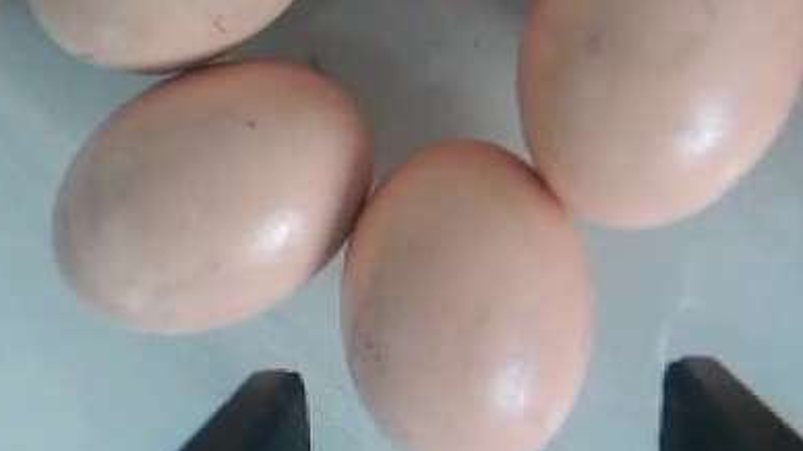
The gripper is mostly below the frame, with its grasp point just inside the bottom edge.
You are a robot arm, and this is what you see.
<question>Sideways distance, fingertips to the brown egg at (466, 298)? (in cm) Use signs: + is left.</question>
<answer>0.2</answer>
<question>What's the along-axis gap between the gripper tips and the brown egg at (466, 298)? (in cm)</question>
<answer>4.1</answer>
